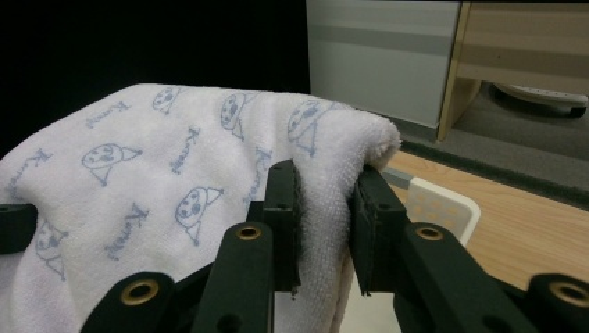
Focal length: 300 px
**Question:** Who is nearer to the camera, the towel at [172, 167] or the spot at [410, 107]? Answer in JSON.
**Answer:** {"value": "towel at [172, 167]"}

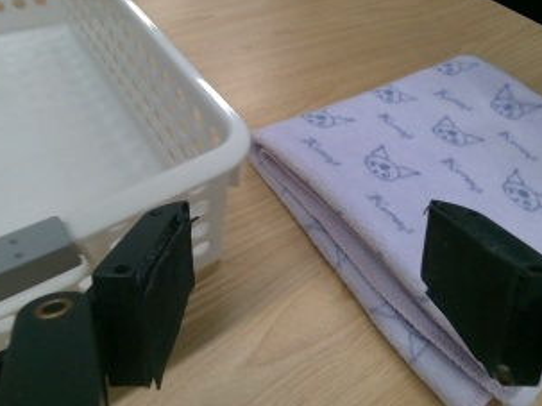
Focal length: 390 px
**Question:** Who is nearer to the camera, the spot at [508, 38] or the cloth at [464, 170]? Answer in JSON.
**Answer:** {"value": "cloth at [464, 170]"}

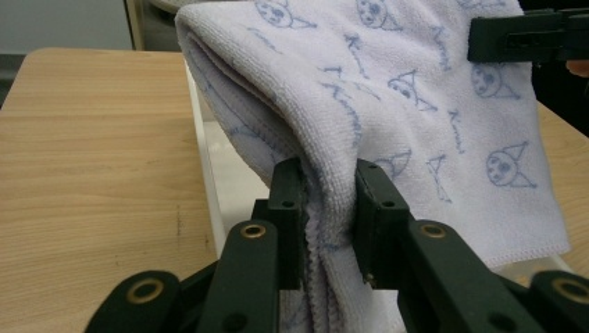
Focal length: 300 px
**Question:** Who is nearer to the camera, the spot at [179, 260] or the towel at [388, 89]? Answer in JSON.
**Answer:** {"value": "towel at [388, 89]"}

